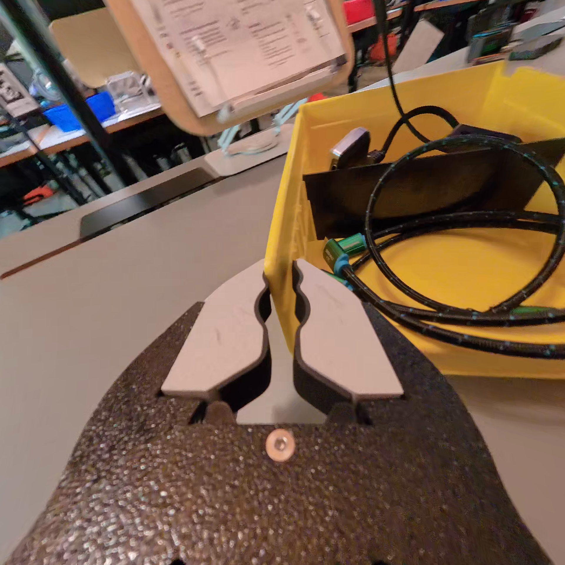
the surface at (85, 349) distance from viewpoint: 23.3 cm
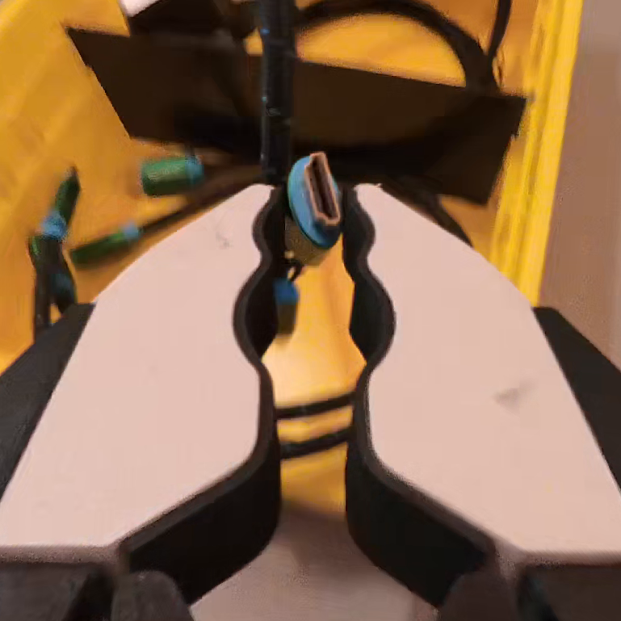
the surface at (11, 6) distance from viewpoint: 24.3 cm
